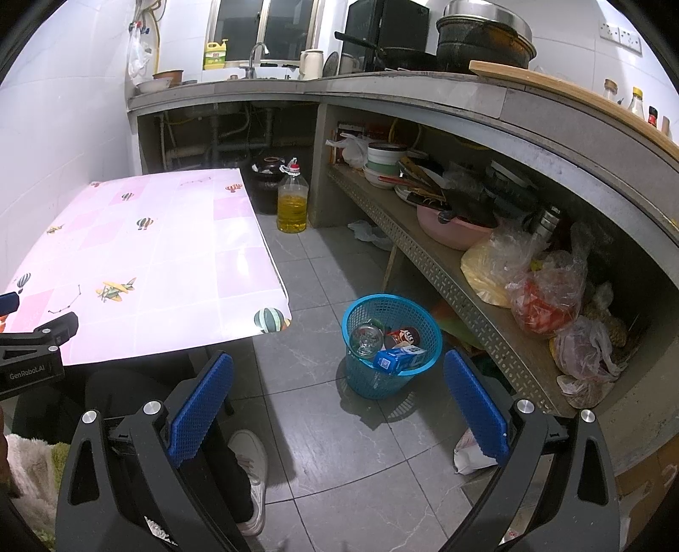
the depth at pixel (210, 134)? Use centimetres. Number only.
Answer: 134.3
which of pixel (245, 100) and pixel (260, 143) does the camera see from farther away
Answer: pixel (260, 143)
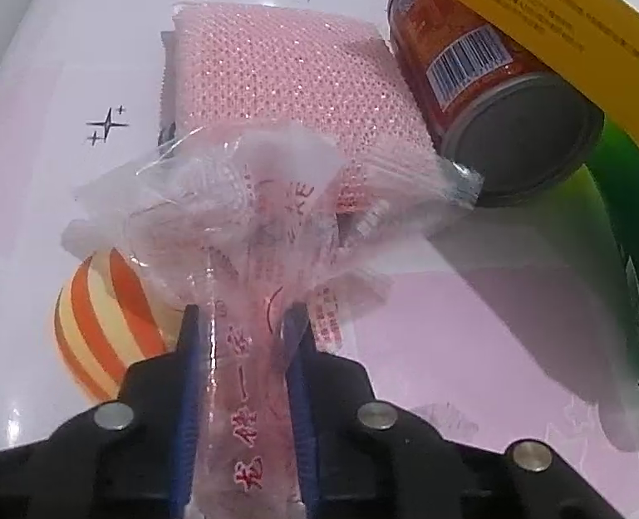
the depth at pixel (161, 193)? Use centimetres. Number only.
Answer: 11.8
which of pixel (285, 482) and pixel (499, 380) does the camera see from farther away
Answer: pixel (499, 380)
